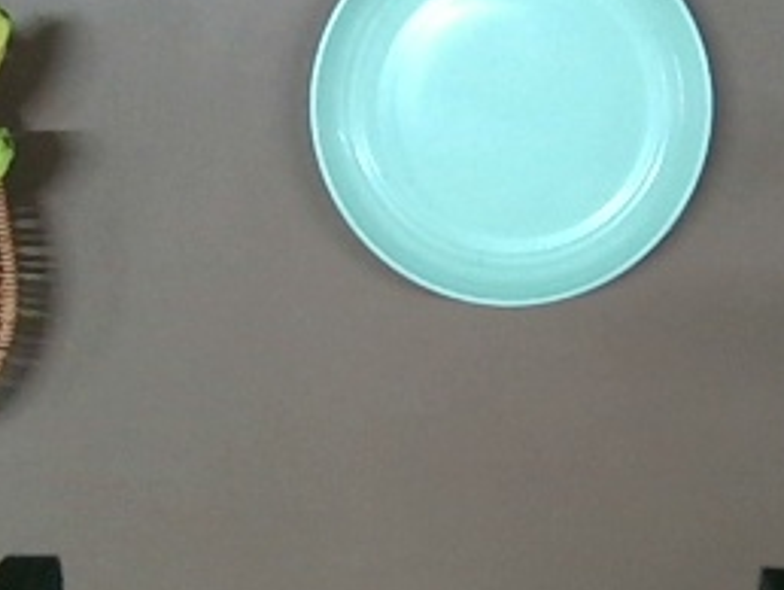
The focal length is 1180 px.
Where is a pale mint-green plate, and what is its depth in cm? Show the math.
Pixel: (515, 83)
Endpoints: (311, 104), (712, 104)
Span in the image = 712 - 311 = 401 px
Real span ≈ 19.9 cm
Distance from the camera = focal length × real span / span in the image = 1180 × 19.9 / 401 = 58.6 cm
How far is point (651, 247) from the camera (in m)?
0.591
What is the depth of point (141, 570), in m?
0.657
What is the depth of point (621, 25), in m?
0.593
